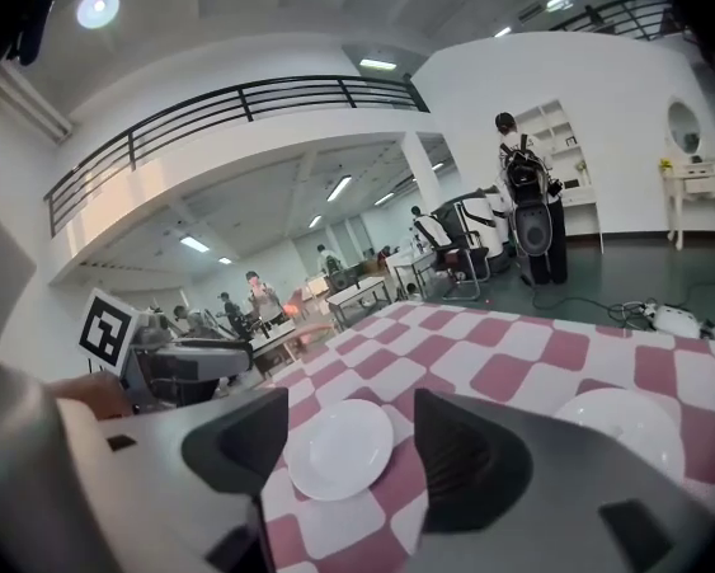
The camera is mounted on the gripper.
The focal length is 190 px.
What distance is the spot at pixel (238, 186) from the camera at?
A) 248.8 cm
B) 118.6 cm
A) 248.8 cm
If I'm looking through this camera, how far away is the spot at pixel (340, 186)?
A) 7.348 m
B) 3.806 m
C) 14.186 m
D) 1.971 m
B) 3.806 m
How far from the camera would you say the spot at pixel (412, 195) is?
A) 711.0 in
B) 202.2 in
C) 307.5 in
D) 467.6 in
B) 202.2 in
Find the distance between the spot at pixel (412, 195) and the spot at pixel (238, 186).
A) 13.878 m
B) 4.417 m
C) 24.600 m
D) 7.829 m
B) 4.417 m
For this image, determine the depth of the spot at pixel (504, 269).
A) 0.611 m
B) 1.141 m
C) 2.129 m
C) 2.129 m
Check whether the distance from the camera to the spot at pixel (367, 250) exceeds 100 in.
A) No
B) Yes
B) Yes
